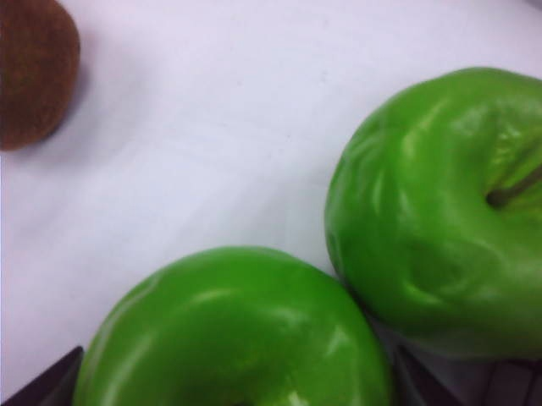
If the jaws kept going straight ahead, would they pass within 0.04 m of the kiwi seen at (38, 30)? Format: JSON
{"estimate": false}

